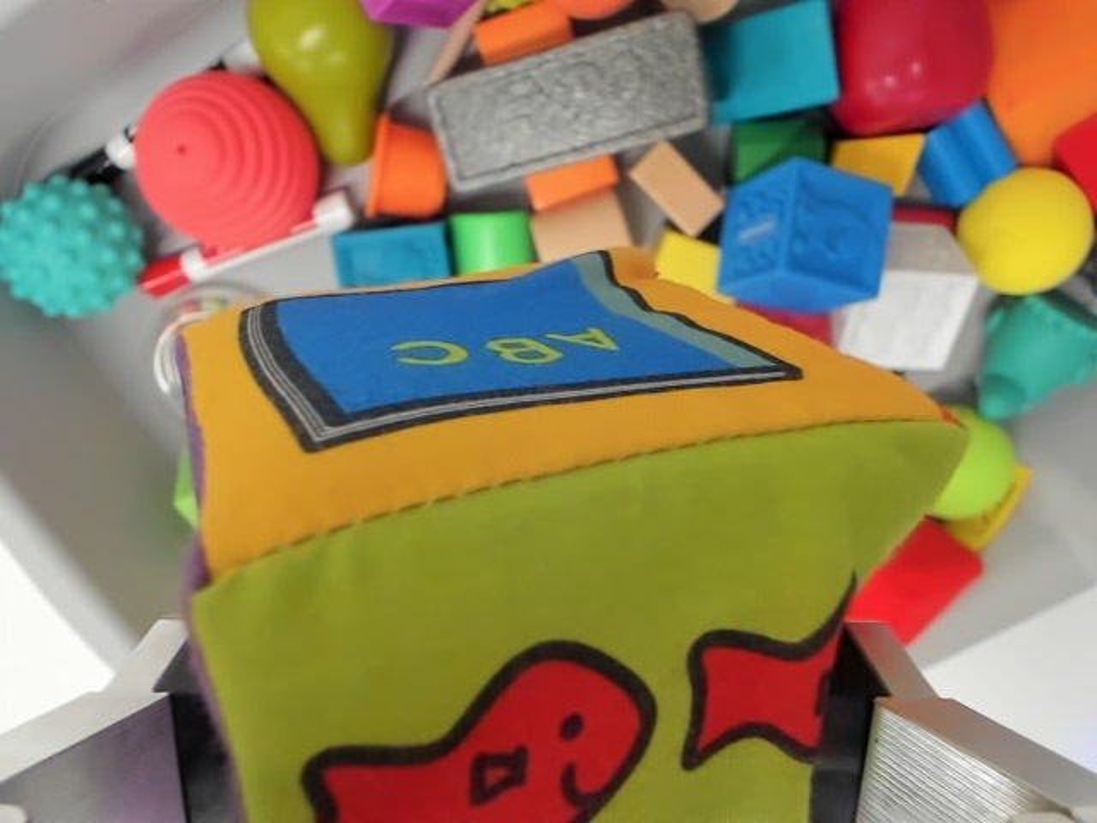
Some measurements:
<question>the blue rubber block at 806,223 how wide
a) 7.6 cm
b) 14.3 cm</question>
<answer>a) 7.6 cm</answer>
<question>farther from camera: the red block at 931,566 or the ribbed red ball?
a) the ribbed red ball
b) the red block</question>
<answer>b) the red block</answer>
